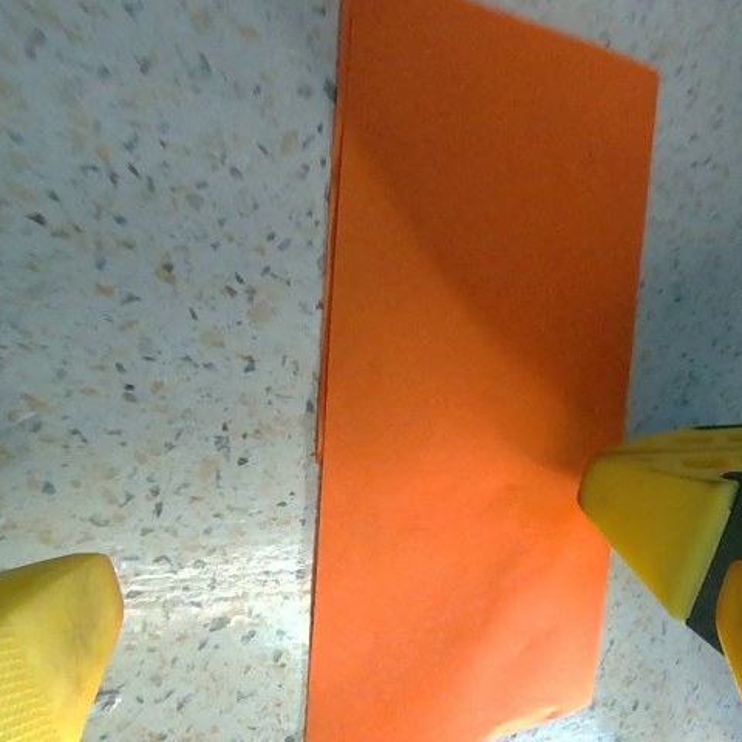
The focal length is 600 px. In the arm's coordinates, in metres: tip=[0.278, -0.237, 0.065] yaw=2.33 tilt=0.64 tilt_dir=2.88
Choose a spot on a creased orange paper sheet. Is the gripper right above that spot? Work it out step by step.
Creased orange paper sheet: pixel (495, 135)
Spot straight below the gripper: (292, 489)
Error right in the image ≈ 0.055 m
Error up in the image ≈ 0.083 m
Image right, in the arm's axes = (cos(yaw), sin(yaw)) = (cos(2.33), sin(2.33)) = (-0.688, 0.725)
Image up, in the arm's axes = (-sin(yaw), cos(yaw)) = (-0.725, -0.688)
Move = error right · image right + error up · image up = 0.055 · (-0.688, 0.725) + 0.083 · (-0.725, -0.688) = (-0.098, -0.017) m
Target = tip + move = (0.278, -0.237) + (-0.098, -0.017) = (0.180, -0.254) m
Length of the move = √((-0.098)² + (-0.017)²) = 0.099 m
Lined up (within 0.02 m)? 0.099 ≥ 0.02, so no
